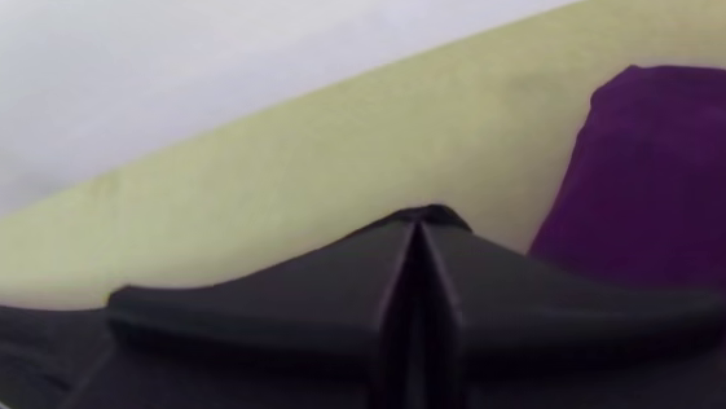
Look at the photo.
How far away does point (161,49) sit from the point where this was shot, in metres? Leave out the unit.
0.346
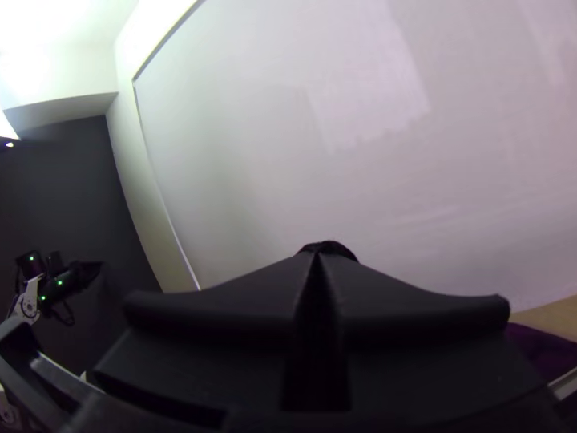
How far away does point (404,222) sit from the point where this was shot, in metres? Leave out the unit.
0.673
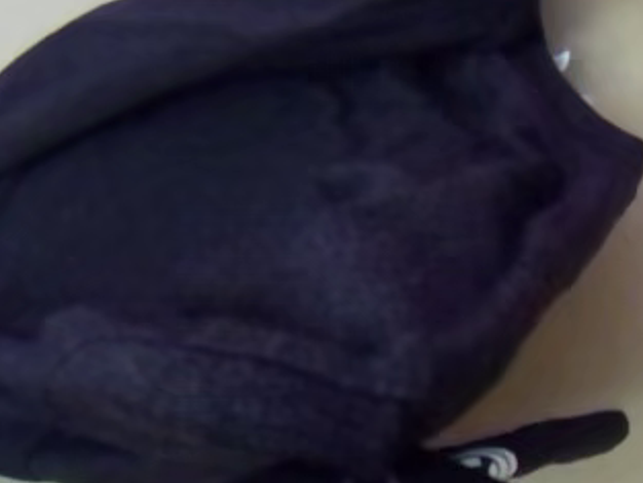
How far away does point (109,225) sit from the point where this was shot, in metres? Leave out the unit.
0.353
